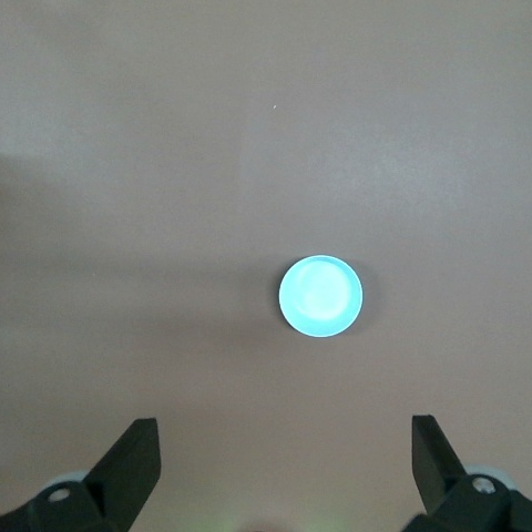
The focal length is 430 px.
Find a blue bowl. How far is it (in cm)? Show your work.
Location: (320, 296)
Edge pixels: (278, 296), (362, 296)
Size in pixels = 362 − 278 = 84 px
Actual size ≈ 12.4 cm
Depth = focal length × actual size / size in pixels = 430 × 12.4 / 84 = 63.5 cm
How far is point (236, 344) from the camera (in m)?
0.674
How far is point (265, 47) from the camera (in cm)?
61.3
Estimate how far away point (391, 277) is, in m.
0.658
